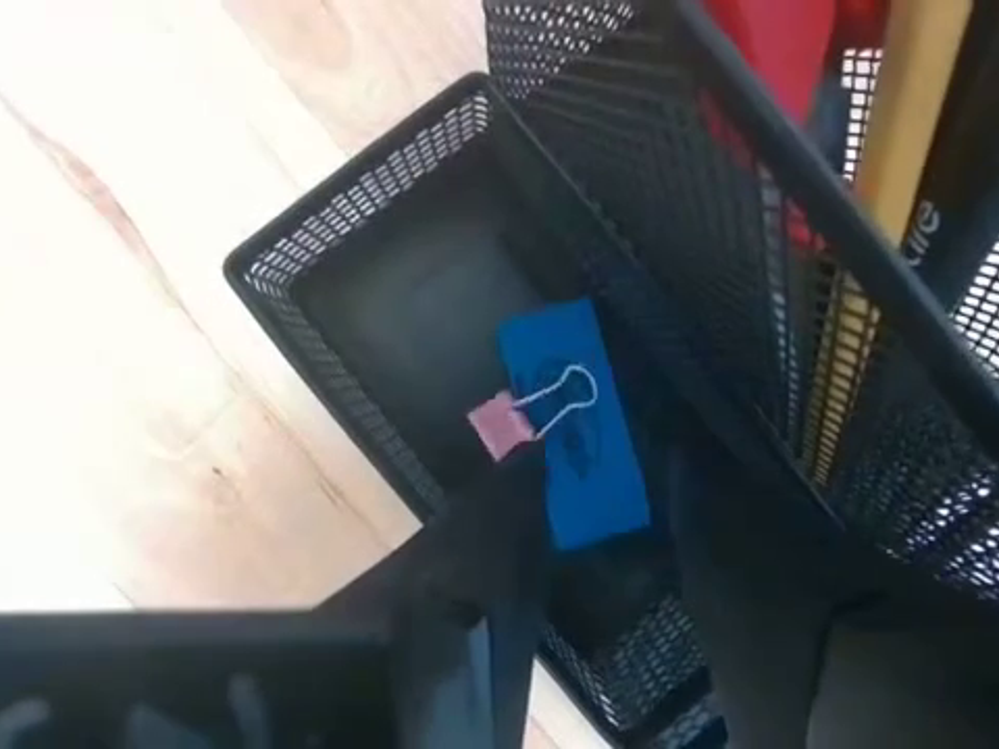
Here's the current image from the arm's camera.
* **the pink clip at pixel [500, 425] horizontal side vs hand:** Left
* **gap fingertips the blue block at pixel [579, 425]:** 2.9 centimetres
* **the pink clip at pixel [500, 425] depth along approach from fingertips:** 2.7 centimetres
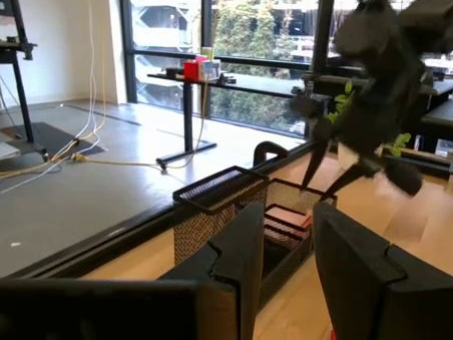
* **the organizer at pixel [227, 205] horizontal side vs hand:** Left
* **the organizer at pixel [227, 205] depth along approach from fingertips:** 20.7 centimetres
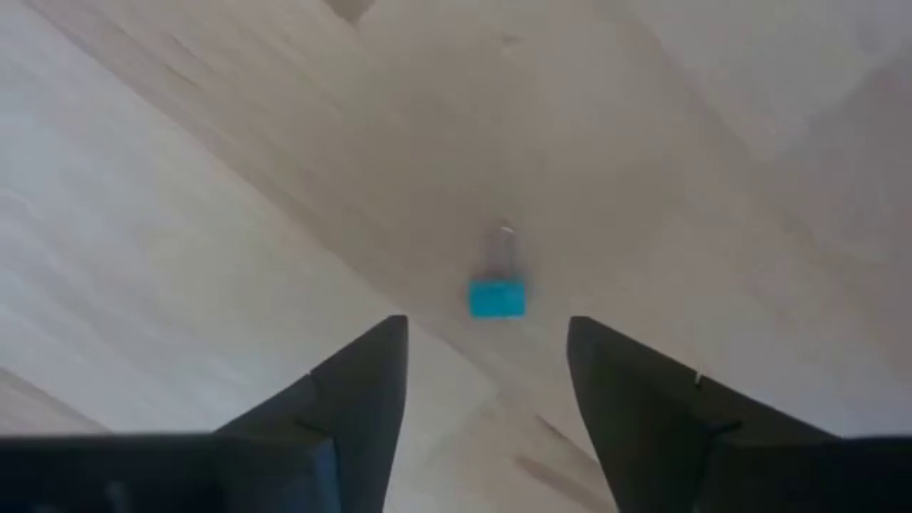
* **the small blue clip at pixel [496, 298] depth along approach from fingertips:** 1.6 centimetres
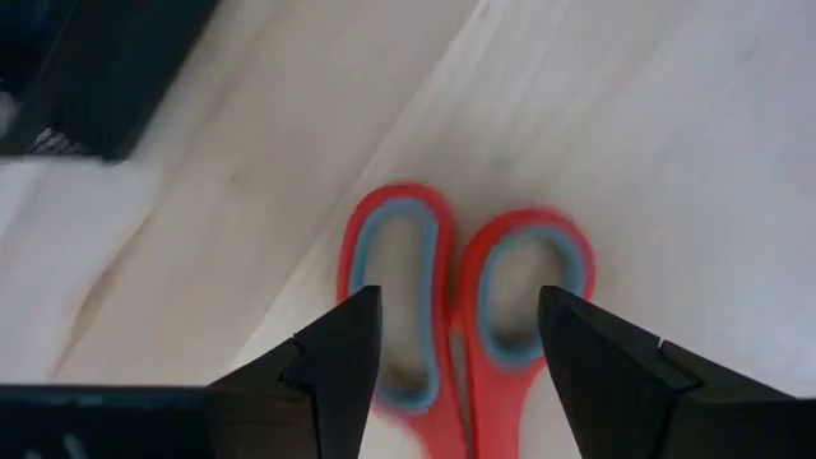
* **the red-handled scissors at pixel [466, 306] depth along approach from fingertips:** 1.1 centimetres
